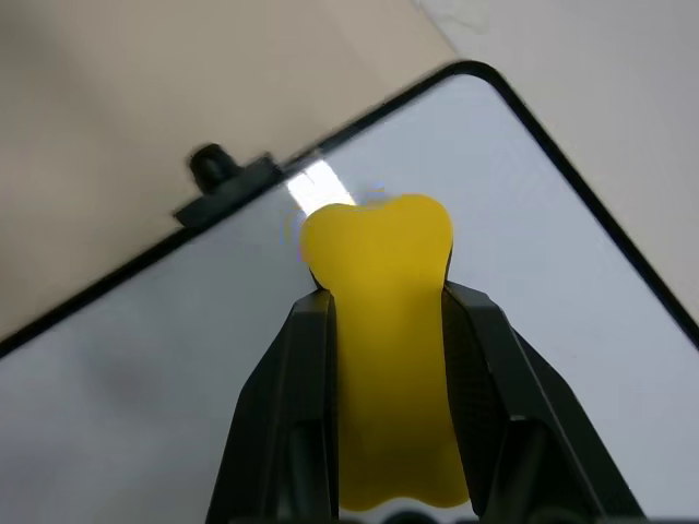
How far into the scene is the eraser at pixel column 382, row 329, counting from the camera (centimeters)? That's 9.4 cm.
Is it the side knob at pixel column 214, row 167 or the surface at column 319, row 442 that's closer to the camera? Pretty sure it's the surface at column 319, row 442.
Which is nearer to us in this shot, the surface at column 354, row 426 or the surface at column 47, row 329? I'd say the surface at column 354, row 426.
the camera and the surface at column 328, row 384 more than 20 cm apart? No
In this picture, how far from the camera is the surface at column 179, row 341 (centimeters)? Maybe 11.7 cm.
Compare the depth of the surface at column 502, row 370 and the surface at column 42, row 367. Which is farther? Looks like the surface at column 42, row 367.
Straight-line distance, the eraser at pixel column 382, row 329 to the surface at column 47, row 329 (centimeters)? roughly 9.3 cm
